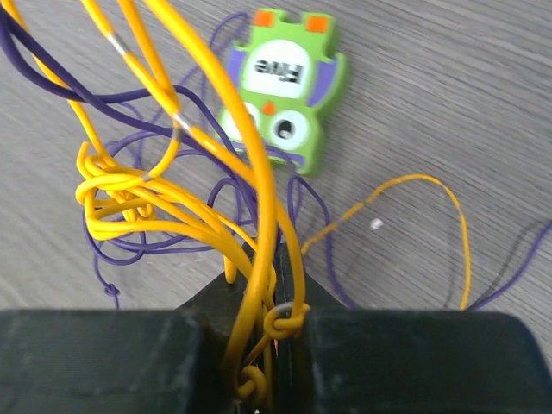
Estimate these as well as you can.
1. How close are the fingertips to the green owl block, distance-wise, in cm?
7.9 centimetres
